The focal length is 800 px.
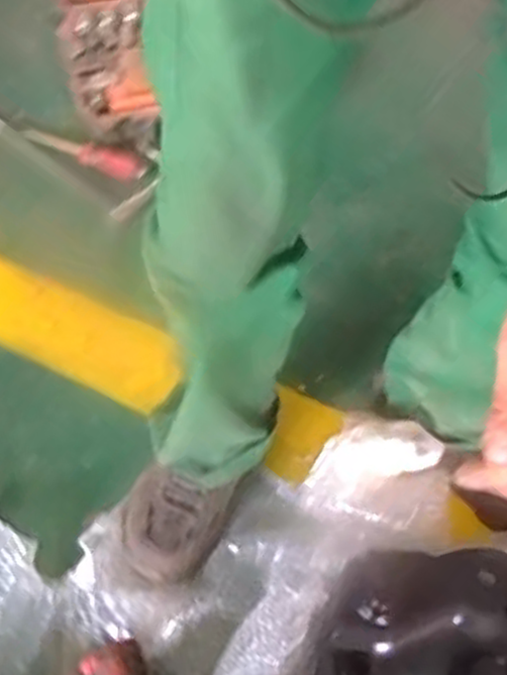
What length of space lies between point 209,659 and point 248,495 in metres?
0.18

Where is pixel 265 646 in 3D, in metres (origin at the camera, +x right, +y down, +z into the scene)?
(0.012, 0.313, 0.790)

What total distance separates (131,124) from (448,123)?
477 millimetres

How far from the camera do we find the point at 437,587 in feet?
2.64

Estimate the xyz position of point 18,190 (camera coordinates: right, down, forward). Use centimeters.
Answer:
(-34.3, -21.4, 116.5)

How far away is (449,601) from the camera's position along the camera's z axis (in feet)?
2.60

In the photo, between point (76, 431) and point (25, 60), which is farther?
point (25, 60)

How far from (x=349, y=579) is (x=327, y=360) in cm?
30.5

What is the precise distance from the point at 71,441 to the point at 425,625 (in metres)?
0.47

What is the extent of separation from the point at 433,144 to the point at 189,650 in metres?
0.81

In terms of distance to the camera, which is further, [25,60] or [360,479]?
[25,60]

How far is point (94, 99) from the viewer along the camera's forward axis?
3.989 feet

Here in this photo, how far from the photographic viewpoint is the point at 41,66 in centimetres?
130.6

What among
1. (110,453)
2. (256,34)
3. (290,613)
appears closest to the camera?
(256,34)

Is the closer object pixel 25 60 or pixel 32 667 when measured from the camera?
pixel 32 667

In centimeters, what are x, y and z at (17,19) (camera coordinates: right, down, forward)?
(-38.9, -52.2, 132.9)

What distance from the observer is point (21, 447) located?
38.32 inches

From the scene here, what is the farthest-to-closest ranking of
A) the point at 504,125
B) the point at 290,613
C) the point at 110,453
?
1. the point at 110,453
2. the point at 290,613
3. the point at 504,125

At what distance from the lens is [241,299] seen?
60.5cm

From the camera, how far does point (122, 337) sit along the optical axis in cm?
103.9

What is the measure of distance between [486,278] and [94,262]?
1.946 ft

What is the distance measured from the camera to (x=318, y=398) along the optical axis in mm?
1012

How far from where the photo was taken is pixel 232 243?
0.55 metres
